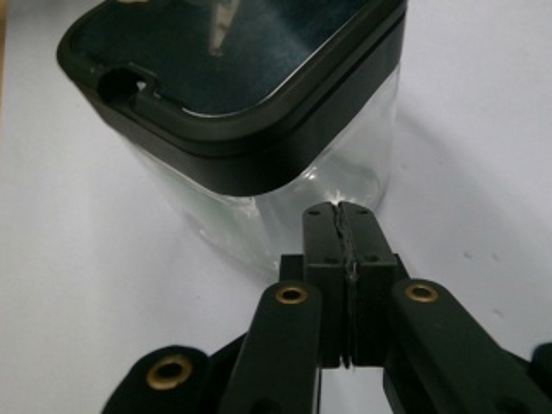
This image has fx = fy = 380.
Operator: From this vantage point, how far off is the spot at pixel (x=30, y=275)?
Robot: ~17.1 cm
Operator: Is it the spot at pixel (x=268, y=257) or the spot at pixel (x=357, y=359) that's closer to the camera?
Robot: The spot at pixel (x=357, y=359)
Operator: Which has the lower depth value, the spot at pixel (x=514, y=328) or the spot at pixel (x=12, y=275)?
Robot: The spot at pixel (x=514, y=328)
Operator: Say which is more distant from the camera: the spot at pixel (x=485, y=282) or the spot at pixel (x=432, y=88).
Robot: The spot at pixel (x=432, y=88)
Operator: Between the spot at pixel (x=485, y=282) and the spot at pixel (x=12, y=275), how far is it?
Robot: ~19.5 cm
Operator: Can you measure the spot at pixel (x=514, y=328) to the spot at pixel (x=30, y=275)?
Robot: ~19.4 cm
